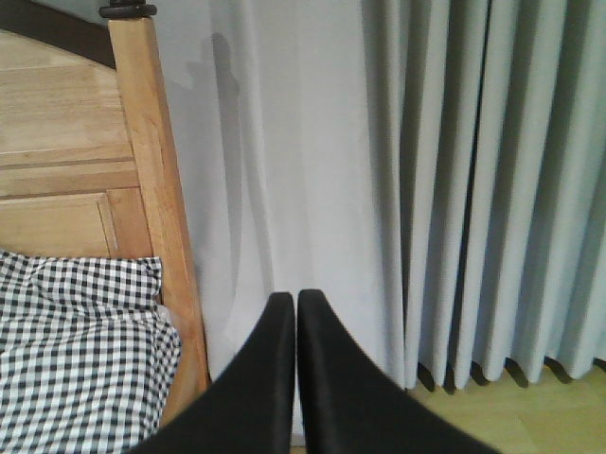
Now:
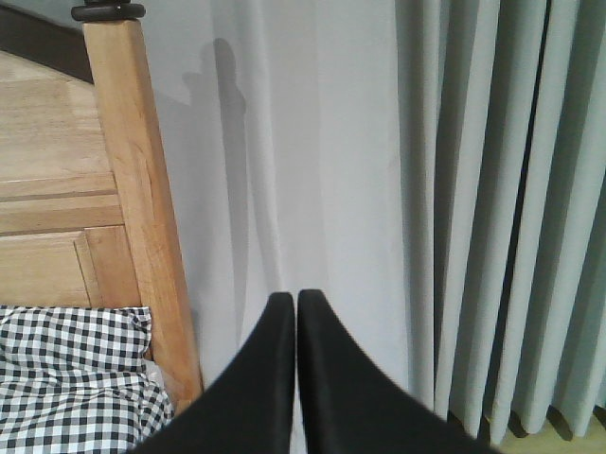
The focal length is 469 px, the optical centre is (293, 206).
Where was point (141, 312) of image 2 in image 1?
[153, 262]
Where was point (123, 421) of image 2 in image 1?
[142, 340]
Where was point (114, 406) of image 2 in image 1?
[135, 325]
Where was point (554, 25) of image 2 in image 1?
[496, 22]
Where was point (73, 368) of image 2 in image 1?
[97, 305]
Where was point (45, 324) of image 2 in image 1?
[74, 270]
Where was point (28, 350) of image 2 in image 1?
[61, 290]
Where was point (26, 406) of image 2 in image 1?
[62, 329]
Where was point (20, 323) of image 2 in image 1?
[52, 269]
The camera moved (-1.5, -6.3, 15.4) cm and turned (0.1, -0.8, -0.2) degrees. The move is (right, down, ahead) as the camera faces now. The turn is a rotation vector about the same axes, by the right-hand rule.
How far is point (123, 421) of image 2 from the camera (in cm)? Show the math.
Same point in image 1: (142, 340)
Lens distortion: small
Corrected for the turn = (142, 340) rotated by (-0.1, 0.8, 0.2) degrees = (149, 340)
Disparity in y = 340 − 421 = -81 px
Pixels from centre = 340 − 206 = 134 px
Depth = (focal length × move down − pixels from centre × move ahead) ÷ disparity = (469 × (-6.3) − 134 × 15.4) ÷ (-81) = (-2954.7 − 2063.6) ÷ (-81) = -5018.3 ÷ (-81) = 62.0 cm
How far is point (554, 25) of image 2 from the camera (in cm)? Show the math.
Same point in image 1: (496, 22)
Lens distortion: small
Corrected for the turn = (496, 22) rotated by (-0.1, 0.8, 0.2) degrees = (504, 23)
Disparity in x = 504 − 554 = -50 px
Pixels from centre = 504 − 293 = 211 px
Depth = (focal length × move right − pixels from centre × move ahead) ÷ disparity = (469 × (-1.5) − 211 × 15.4) ÷ (-50) = (-703.5 − 3249.4) ÷ (-50) = -3952.9 ÷ (-50) = 79.1 cm
